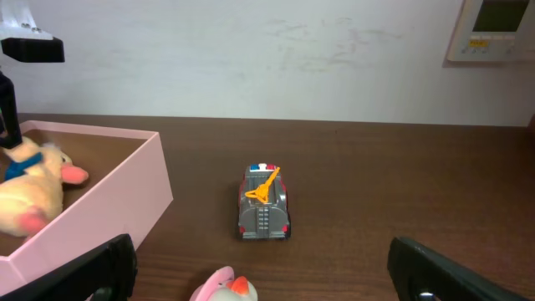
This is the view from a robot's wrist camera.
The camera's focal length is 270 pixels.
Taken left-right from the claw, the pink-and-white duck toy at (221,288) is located 3.6 centimetres left.
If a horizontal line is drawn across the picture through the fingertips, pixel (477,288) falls below it.
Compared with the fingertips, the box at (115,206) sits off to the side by 14.3 centimetres left.
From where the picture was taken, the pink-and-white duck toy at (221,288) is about 22.1 centimetres away.
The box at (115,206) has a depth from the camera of 25.6 centimetres.
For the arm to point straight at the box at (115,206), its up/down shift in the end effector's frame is 8.4 centimetres down.
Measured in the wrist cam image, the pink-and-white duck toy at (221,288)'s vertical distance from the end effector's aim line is 12.4 centimetres down.
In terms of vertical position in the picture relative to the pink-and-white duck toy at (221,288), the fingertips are further up.
